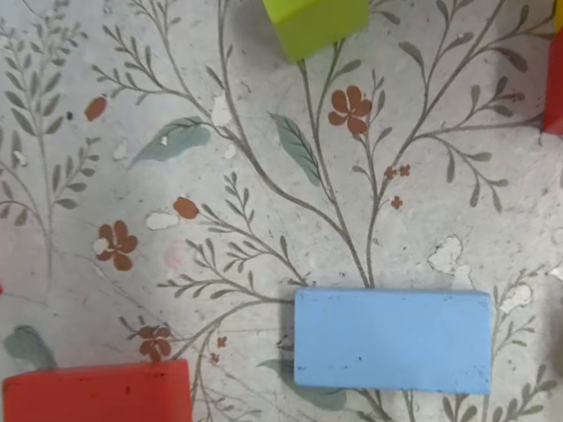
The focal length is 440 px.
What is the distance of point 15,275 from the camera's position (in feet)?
0.565

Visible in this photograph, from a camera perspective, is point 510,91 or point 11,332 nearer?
point 510,91

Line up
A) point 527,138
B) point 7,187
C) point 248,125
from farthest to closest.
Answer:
point 7,187, point 248,125, point 527,138

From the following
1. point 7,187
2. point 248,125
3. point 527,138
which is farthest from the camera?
point 7,187

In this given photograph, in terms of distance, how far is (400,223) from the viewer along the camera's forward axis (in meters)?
0.140

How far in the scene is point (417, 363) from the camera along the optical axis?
0.124 metres

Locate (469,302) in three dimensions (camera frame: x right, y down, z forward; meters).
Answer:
(0.055, 0.025, 0.121)

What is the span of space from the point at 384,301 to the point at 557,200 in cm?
6.2

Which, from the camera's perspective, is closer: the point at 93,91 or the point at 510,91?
the point at 510,91

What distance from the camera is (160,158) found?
0.161m

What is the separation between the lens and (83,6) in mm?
171

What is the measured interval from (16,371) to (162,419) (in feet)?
0.210

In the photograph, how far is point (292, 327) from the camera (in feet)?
0.478

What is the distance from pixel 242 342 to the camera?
5.92 inches

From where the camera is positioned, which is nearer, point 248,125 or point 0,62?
point 248,125

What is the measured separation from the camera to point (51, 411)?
0.497ft

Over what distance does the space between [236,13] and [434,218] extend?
0.092 meters

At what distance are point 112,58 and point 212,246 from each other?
2.77 inches

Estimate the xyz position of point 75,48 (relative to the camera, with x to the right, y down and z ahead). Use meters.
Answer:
(-0.069, -0.052, 0.171)

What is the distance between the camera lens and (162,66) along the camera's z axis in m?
0.163

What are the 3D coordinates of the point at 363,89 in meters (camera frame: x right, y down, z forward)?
(0.027, -0.037, 0.146)

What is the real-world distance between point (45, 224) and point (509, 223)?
15.8 centimetres

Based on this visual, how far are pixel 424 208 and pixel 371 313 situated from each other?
36mm
